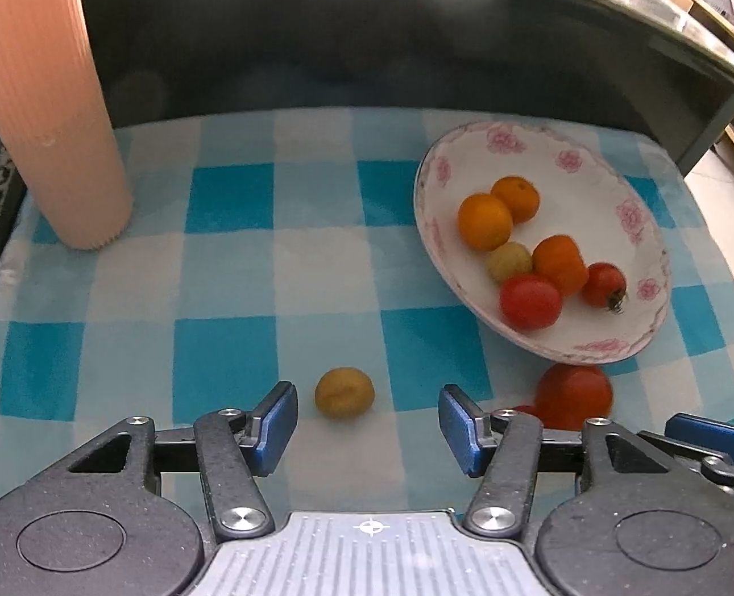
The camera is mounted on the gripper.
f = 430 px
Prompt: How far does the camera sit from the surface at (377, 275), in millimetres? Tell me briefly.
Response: Measured from the camera, the surface at (377, 275) is 245 millimetres away.

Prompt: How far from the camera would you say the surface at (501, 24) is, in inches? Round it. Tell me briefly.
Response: The range from the camera to the surface at (501, 24) is 9 inches.

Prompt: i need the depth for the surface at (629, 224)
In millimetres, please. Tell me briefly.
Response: The camera sees the surface at (629, 224) at a depth of 266 millimetres.

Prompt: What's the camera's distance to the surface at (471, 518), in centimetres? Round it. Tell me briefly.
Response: The distance from the camera to the surface at (471, 518) is 6 centimetres.

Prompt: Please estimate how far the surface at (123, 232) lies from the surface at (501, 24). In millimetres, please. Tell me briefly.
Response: From the surface at (123, 232) to the surface at (501, 24) it is 286 millimetres.

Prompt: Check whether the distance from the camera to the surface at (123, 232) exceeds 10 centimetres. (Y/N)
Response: Y

